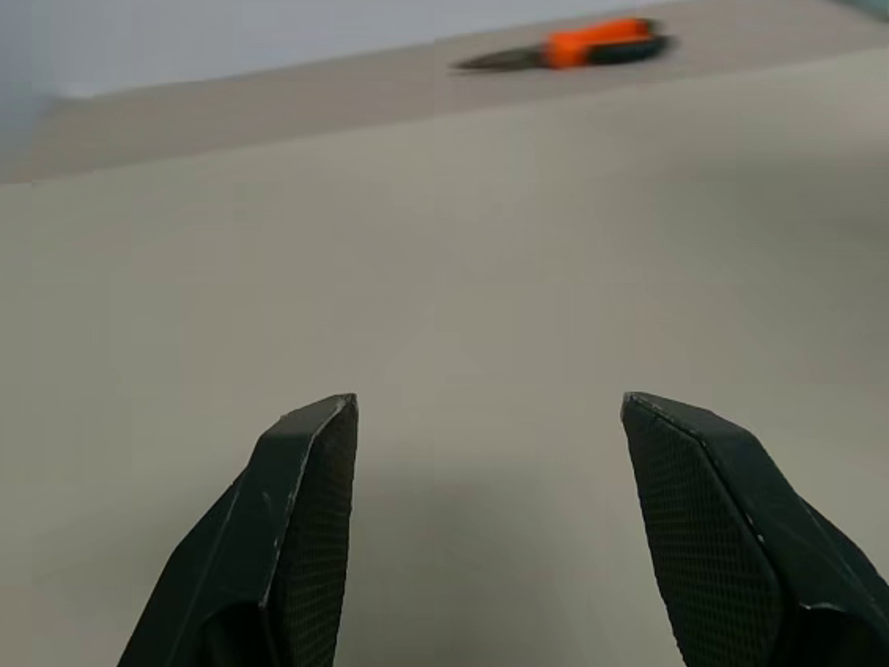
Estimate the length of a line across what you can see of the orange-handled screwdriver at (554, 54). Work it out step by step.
Physical size ≈ 14.2 cm
Edge pixels: (475, 70), (660, 33)
Size in pixels = √((660 - 475)² + (70 - 33)²) = 189 px
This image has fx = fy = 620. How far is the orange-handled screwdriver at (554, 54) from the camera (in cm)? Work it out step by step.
Distance = focal length × physical size / size in pixels = 620 × 14.2 / 189 = 46.6 cm
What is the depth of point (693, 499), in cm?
7.6
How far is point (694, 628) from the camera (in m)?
0.077
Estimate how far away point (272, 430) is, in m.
0.079
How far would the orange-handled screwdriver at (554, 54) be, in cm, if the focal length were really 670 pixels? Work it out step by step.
Distance = focal length × physical size / size in pixels = 670 × 14.2 / 189 = 50.3 cm
